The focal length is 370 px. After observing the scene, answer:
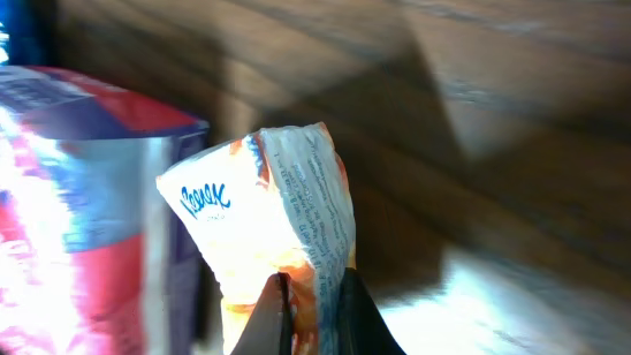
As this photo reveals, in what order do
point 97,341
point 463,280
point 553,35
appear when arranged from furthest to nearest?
point 97,341 → point 463,280 → point 553,35

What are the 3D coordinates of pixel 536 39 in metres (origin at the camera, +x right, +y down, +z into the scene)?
(0.047, -0.029, 0.080)

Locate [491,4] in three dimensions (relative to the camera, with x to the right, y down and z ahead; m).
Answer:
(0.039, -0.039, 0.083)

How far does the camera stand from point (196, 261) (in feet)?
0.513

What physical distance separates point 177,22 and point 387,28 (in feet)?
0.279

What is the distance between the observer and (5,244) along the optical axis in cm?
12.0

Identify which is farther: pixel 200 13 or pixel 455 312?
pixel 200 13

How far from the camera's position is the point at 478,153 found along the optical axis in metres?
0.091

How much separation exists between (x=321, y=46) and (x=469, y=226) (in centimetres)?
6.4

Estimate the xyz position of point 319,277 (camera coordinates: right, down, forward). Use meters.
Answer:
(0.001, 0.021, 0.080)

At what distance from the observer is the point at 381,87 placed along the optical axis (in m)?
0.101

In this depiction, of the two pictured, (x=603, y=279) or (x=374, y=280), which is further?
(x=374, y=280)

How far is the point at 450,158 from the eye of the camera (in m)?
0.095

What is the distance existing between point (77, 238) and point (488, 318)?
4.77 inches

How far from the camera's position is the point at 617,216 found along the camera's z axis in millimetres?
79

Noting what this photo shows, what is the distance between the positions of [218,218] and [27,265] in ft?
0.263

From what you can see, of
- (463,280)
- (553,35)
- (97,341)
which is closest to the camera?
(553,35)

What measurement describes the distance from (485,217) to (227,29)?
0.328 feet

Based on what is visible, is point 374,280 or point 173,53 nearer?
point 374,280

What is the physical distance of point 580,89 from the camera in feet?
0.254

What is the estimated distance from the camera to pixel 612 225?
80 mm

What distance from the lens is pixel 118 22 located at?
160 millimetres

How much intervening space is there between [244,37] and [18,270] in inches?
4.24
